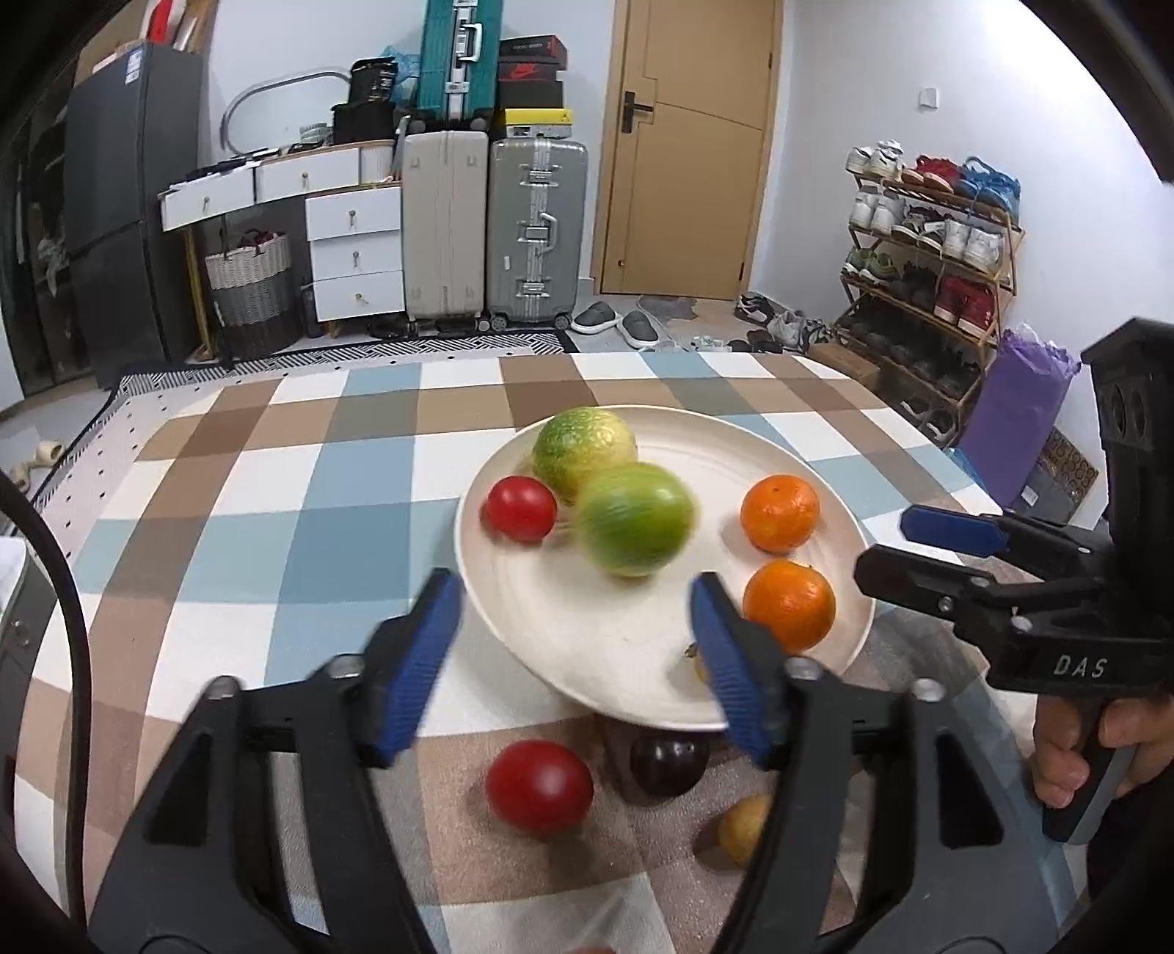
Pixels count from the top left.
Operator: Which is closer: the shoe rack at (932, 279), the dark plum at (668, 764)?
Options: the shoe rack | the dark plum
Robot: the dark plum
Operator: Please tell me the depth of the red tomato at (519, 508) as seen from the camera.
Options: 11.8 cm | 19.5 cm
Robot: 19.5 cm
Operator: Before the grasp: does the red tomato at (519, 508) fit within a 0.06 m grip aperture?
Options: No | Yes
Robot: Yes
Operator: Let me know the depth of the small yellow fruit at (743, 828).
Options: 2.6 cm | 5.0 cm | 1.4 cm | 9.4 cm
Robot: 9.4 cm
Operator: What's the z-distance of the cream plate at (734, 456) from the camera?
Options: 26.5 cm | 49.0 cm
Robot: 26.5 cm
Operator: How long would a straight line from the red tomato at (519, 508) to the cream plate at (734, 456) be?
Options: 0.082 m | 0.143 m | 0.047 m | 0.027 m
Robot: 0.143 m
